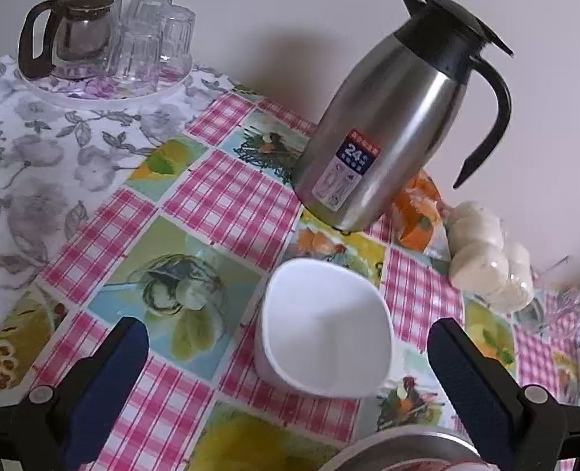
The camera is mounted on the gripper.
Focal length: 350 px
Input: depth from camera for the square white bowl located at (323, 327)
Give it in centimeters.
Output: 31.5
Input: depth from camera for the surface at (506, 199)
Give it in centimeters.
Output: 53.4
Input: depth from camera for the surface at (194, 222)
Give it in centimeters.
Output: 32.9
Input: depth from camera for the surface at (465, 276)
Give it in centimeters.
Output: 40.7
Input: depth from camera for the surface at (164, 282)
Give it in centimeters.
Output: 28.2
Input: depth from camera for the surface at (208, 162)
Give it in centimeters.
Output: 38.7
